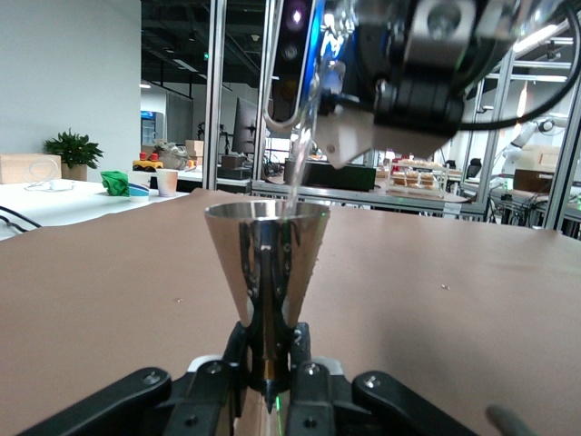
Question: i need the depth for the surface at 133,311
(Unit: inches) Tell me briefly.
Answer: The surface at 133,311 lies at roughly 14.3 in from the camera.

Question: i need the depth for the surface at 281,330
(Unit: inches) Tell me briefly.
Answer: The surface at 281,330 lies at roughly 4.9 in from the camera.

Question: i need the depth for the surface at 270,339
(Unit: inches) Tell me briefly.
Answer: The surface at 270,339 lies at roughly 4.9 in from the camera.

Question: i need the depth for the surface at 465,328
(Unit: inches) Tell me briefly.
Answer: The surface at 465,328 lies at roughly 15.5 in from the camera.

Question: i need the depth for the surface at 443,206
(Unit: inches) Tell me briefly.
Answer: The surface at 443,206 lies at roughly 70.2 in from the camera.

Question: i need the depth for the surface at 558,323
(Unit: inches) Tell me briefly.
Answer: The surface at 558,323 lies at roughly 16.7 in from the camera.

Question: What's the distance to the surface at 513,354 from the camera position (inches)? Tell me briefly.
Answer: Along the camera's viewing axis, the surface at 513,354 is 13.6 in out.

